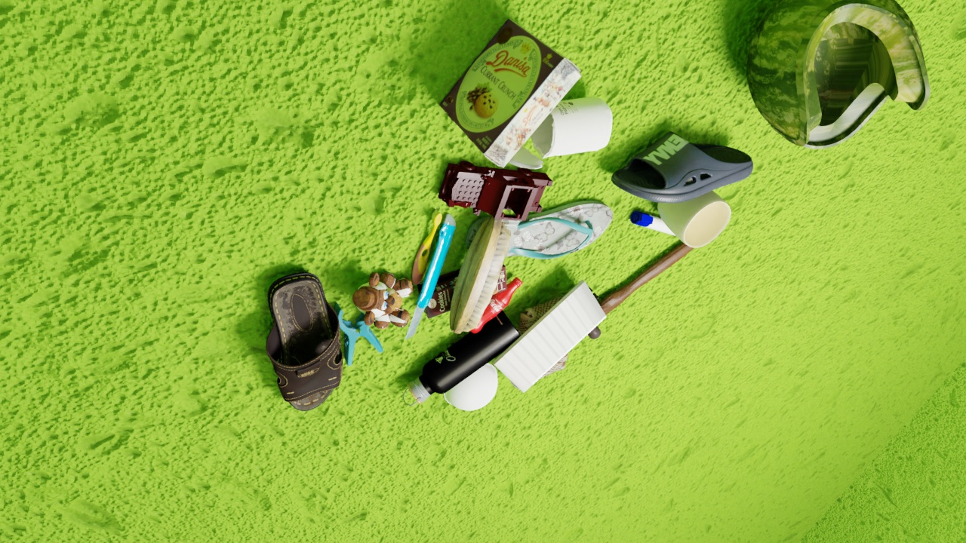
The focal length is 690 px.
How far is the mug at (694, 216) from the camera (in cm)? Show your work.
Opposite edges: (664, 222), (730, 207)
Real size across the line of sight: about 11.8 cm
Apparent size = sqrt((730 - 664)^2 + (222 - 207)^2) = 68 px
Depth = focal length * real size / apparent size = 690 * 11.8 / 68 = 119.7 cm
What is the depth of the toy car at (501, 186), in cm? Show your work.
Opposite edges: (441, 184), (541, 197)
Real size across the line of sight: about 14.8 cm
Apparent size = sqrt((541 - 441)^2 + (197 - 184)^2) = 101 px
Depth = focal length * real size / apparent size = 690 * 14.8 / 101 = 101.1 cm
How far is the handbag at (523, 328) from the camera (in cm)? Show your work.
Opposite edges: (537, 304), (547, 376)
Real size across the line of sight: about 13.3 cm
Apparent size = sqrt((547 - 537)^2 + (376 - 304)^2) = 73 px
Depth = focal length * real size / apparent size = 690 * 13.3 / 73 = 125.7 cm
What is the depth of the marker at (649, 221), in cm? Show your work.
Opposite edges: (629, 218), (674, 234)
Real size across the line of sight: about 8.5 cm
Apparent size = sqrt((674 - 629)^2 + (234 - 218)^2) = 48 px
Depth = focal length * real size / apparent size = 690 * 8.5 / 48 = 122.2 cm
